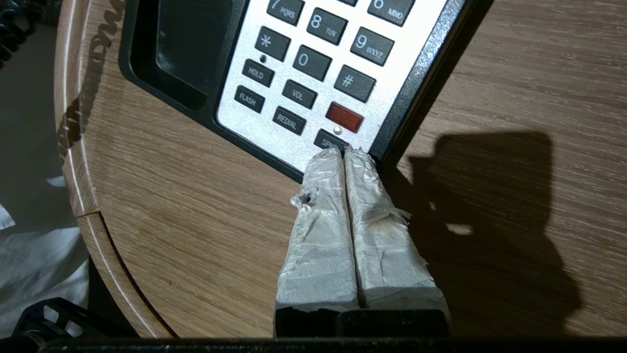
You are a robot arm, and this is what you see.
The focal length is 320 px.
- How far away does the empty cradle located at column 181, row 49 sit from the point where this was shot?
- 16.0 centimeters.
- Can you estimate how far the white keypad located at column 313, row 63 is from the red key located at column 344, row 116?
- 2.4 centimeters.
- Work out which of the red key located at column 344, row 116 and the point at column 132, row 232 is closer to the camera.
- The red key located at column 344, row 116.
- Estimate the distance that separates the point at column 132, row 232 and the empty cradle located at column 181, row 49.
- 12.8 centimeters.
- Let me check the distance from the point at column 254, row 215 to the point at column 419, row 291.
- 12.6 centimeters.
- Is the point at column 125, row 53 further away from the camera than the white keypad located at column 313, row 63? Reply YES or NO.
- YES.
